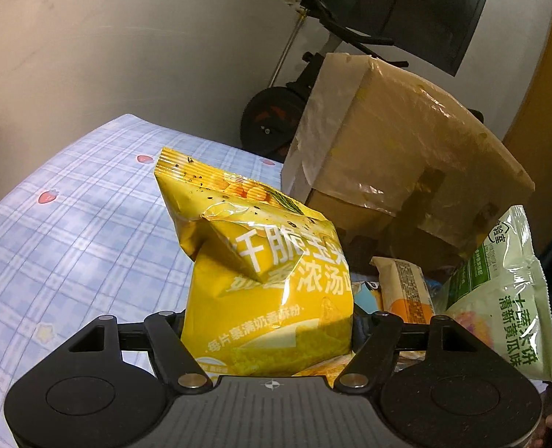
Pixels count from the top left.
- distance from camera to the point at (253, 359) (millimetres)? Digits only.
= 85
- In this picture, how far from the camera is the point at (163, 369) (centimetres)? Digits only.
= 6.0
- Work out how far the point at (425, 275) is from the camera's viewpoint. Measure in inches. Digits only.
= 12.4
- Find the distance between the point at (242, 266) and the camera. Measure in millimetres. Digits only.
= 93
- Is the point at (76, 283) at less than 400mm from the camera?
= Yes.
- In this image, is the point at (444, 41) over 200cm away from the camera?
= No.
